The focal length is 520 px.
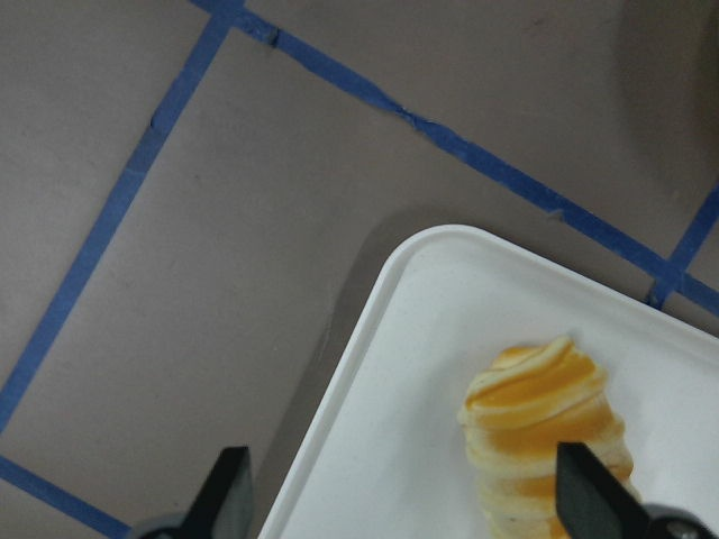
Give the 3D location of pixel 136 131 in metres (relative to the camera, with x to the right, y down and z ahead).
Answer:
(-0.101, -0.062, 0.234)

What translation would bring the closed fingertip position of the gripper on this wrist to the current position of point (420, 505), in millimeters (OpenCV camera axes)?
(16, 53, 85)

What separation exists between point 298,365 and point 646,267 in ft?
0.548

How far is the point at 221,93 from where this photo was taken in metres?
0.233

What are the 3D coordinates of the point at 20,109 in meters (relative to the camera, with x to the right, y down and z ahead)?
(-0.153, -0.072, 0.233)

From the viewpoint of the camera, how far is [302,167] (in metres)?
0.236

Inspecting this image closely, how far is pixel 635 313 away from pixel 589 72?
11.1 centimetres

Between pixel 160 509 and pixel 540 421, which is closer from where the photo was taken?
pixel 540 421

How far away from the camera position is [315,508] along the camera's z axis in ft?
0.803

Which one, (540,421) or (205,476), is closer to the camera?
(540,421)

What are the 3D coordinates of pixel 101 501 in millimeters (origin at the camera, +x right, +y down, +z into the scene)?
(-123, 110, 246)

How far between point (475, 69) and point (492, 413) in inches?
5.88

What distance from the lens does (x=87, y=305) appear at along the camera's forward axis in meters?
0.239

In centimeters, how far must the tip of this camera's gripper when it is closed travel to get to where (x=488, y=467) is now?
6.3

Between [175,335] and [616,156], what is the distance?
21.7 cm

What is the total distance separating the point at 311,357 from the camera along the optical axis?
24.2 cm

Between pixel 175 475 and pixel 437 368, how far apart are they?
0.133 metres

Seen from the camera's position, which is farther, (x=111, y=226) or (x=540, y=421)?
(x=111, y=226)

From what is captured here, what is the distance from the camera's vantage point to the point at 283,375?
0.243m

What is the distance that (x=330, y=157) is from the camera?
0.236m

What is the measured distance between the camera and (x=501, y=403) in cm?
20.7

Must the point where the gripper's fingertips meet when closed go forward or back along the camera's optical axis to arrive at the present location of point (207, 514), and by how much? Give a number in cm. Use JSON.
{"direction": "back", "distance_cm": 4.8}

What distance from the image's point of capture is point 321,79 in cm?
23.3

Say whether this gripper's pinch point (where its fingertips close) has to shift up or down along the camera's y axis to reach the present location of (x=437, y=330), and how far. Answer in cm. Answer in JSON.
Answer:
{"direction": "up", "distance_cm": 3.0}

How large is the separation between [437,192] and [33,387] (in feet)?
0.681
